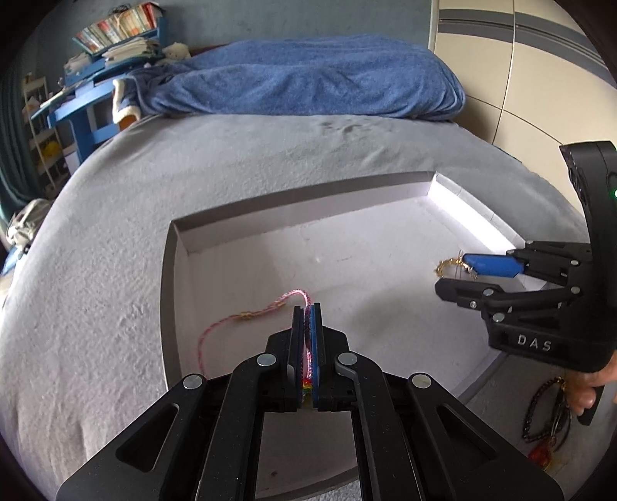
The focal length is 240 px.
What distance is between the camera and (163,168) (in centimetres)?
32.3

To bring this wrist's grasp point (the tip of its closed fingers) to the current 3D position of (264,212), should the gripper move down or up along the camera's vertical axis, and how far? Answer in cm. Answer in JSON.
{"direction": "up", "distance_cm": 7.0}

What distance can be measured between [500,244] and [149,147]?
0.655m

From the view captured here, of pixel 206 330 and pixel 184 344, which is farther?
pixel 206 330

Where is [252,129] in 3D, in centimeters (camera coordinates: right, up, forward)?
(-12.4, 27.9, 46.9)

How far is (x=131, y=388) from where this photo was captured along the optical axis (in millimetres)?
101

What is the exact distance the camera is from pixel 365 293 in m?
0.164

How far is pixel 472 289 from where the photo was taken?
12.6 cm

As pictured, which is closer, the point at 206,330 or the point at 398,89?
the point at 206,330

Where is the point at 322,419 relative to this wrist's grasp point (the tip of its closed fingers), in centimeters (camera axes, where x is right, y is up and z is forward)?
(0.7, -5.1, -2.8)

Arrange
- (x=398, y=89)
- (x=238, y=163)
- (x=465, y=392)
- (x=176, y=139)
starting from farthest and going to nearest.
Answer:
(x=398, y=89) → (x=176, y=139) → (x=238, y=163) → (x=465, y=392)

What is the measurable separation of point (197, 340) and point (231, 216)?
0.330 ft

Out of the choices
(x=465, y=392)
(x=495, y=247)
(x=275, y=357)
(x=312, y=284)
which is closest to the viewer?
(x=275, y=357)

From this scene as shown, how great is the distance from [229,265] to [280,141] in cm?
31.1

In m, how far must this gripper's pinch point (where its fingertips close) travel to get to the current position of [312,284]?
0.041

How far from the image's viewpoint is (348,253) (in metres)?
0.192

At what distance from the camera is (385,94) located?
686 mm

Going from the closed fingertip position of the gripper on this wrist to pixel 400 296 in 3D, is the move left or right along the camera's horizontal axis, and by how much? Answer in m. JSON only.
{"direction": "right", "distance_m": 0.067}

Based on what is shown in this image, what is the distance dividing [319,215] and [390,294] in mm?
99

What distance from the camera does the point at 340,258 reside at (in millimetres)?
188

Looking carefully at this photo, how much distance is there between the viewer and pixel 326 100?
2.250 ft

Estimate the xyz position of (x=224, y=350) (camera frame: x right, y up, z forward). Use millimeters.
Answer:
(-50, -57, 128)

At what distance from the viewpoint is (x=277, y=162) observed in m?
0.331

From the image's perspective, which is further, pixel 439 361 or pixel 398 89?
pixel 398 89

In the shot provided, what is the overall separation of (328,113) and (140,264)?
75.5 centimetres

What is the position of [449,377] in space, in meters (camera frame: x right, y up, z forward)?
(0.089, -0.078, 0.116)

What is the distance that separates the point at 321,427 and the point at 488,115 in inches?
67.99
